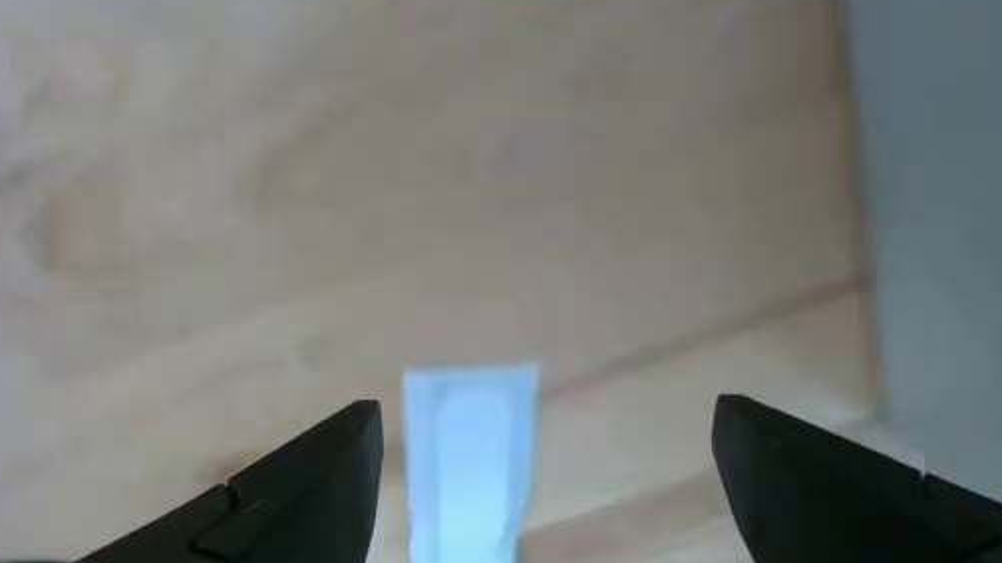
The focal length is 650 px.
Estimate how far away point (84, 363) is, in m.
0.150
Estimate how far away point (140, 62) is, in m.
0.122
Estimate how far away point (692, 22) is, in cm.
12.8
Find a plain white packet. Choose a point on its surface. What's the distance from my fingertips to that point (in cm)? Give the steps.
Where the fingertips would meet: pixel (544, 419), depth ≈ 11.0 cm
Plain white packet: pixel (468, 402), depth ≈ 16.5 cm
Ahead = object depth - fingertip depth = 16.5 - 11.0 = 5.5 cm
Right of the fingertips ≈ -1.4 cm
Down from the fingertips ≈ 0.5 cm
Distance = √(ahead² + right² + down²) = √(5.5² + (-1.4)² + 0.5²) = 5.7 cm
